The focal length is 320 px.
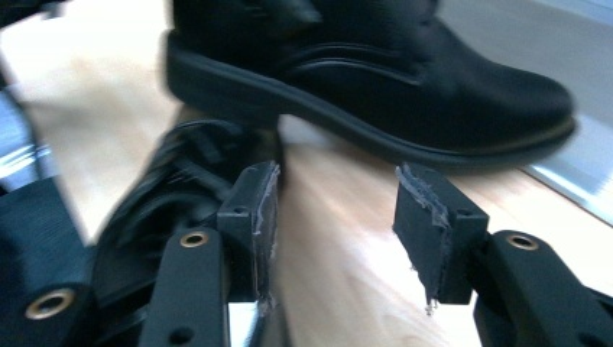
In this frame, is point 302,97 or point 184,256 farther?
point 302,97

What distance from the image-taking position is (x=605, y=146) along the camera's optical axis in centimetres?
24.0

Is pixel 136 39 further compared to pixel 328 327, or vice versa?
pixel 136 39

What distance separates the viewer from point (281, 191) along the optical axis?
24.8 centimetres

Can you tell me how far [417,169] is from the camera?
10.5 cm

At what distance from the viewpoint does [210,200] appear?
0.550 feet

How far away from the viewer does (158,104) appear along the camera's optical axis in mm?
318

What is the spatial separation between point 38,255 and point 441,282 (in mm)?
317

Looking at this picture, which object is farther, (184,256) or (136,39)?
(136,39)

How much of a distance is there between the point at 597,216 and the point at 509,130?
0.09 metres

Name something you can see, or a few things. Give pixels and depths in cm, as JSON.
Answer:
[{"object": "lifted shoe", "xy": [376, 80], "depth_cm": 18.5}]

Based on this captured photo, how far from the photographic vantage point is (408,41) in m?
0.17

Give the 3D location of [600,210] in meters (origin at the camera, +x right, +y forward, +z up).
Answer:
(0.201, 0.213, -0.025)

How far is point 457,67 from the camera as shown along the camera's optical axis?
19.0 centimetres

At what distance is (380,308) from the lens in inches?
7.68

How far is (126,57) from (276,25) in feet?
0.95

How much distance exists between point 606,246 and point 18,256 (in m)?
0.44

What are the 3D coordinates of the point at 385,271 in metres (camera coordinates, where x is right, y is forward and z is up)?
(0.052, 0.207, -0.065)
